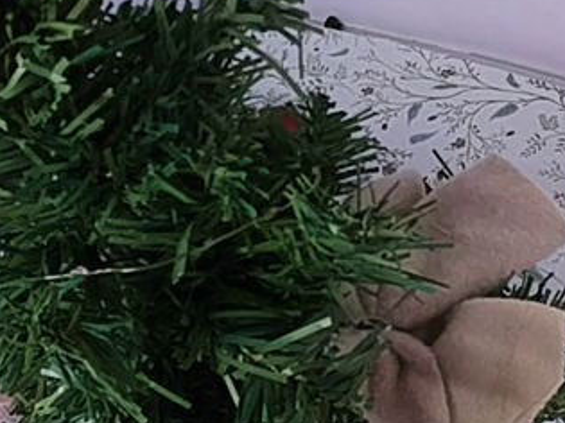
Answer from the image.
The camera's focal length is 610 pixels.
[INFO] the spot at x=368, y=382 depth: 14 cm.
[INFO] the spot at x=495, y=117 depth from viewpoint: 59 cm.
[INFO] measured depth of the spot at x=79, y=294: 13 cm.
